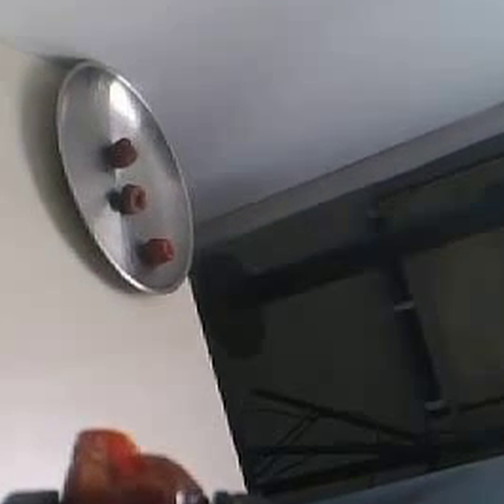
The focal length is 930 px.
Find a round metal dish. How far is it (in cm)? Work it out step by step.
Pixel: (101, 108)
Edges: (70, 70), (177, 285)
Apparent size = sqrt((177 - 70)^2 + (285 - 70)^2) = 240 px
True size: about 20.3 cm
Depth = focal length * true size / apparent size = 930 * 20.3 / 240 = 78.7 cm
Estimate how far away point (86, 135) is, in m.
0.78
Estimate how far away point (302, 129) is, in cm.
116.5
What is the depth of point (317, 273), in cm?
273.2
